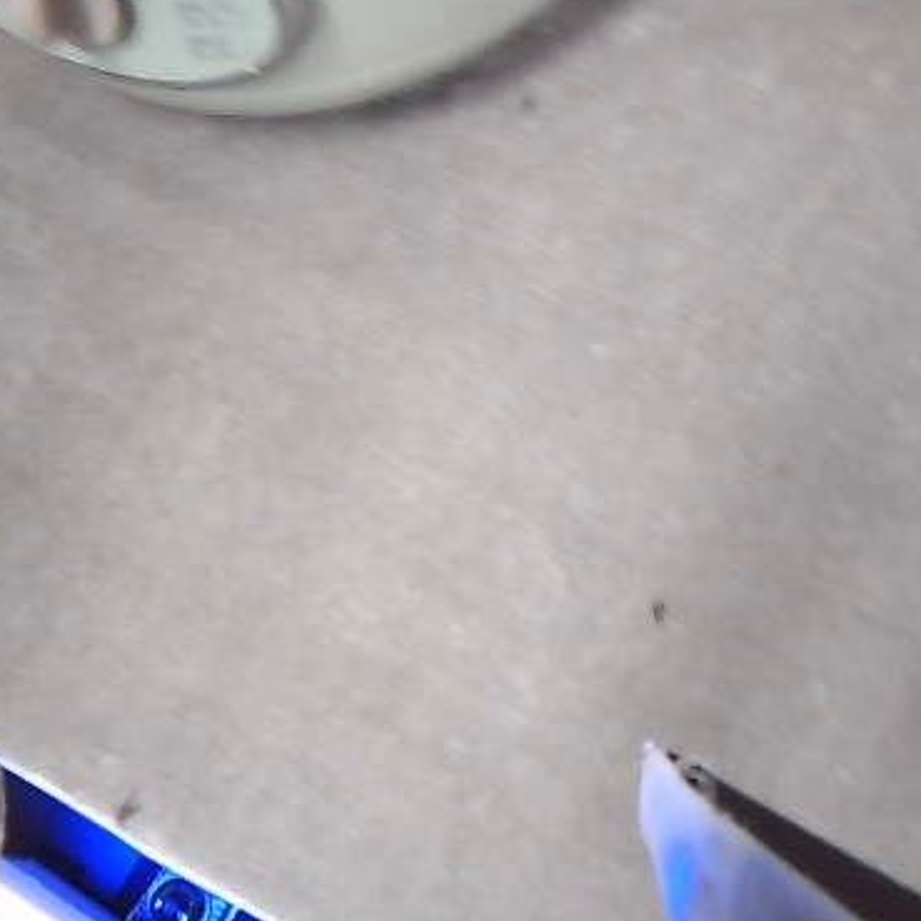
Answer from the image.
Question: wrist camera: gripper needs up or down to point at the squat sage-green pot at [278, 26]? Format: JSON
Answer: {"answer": "up"}

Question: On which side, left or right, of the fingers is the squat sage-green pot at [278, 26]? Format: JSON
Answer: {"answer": "left"}

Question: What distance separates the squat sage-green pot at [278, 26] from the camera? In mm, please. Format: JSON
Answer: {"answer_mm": 291}

